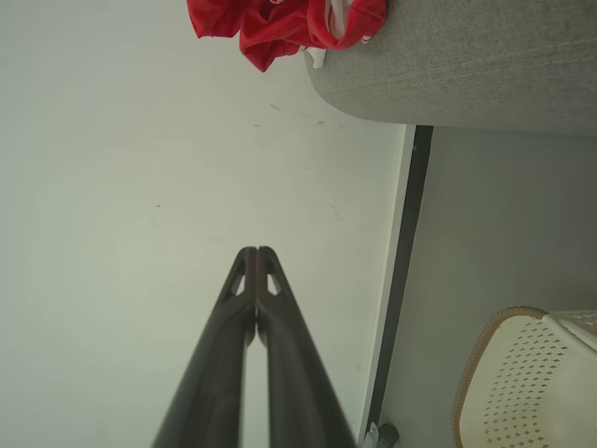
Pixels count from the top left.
[request] How much distance separates the camera from the surface at (523, 401)?
[reply] From the lens, the surface at (523, 401) is about 465 millimetres away.
[request] Estimate the real-world distance between the surface at (401, 51) and the surface at (523, 401).
[reply] A string stretched from the surface at (401, 51) to the surface at (523, 401) would measure 539 millimetres.
[request] Quick one: depth of the surface at (532, 422)?
[reply] The depth of the surface at (532, 422) is 468 millimetres.
[request] Guess how far the surface at (20, 199) is from the lens.
[reply] Relative to the camera, the surface at (20, 199) sits at a depth of 542 millimetres.
[request] Tell me the distance between the camera and the surface at (331, 354).
[reply] The distance from the camera to the surface at (331, 354) is 851 millimetres.
[request] quick check: the surface at (401, 51) or the surface at (298, 188) closer to cam?
[reply] The nearer to the camera, of the surface at (401, 51) and the surface at (298, 188), is the surface at (401, 51).
[request] Let me check the distance from the surface at (331, 354) to the surface at (462, 140).
[reply] The straight-line distance between the surface at (331, 354) and the surface at (462, 140) is 623 millimetres.
[request] For this image, determine the depth of the surface at (462, 140).
[reply] The image puts the surface at (462, 140) at a depth of 612 millimetres.
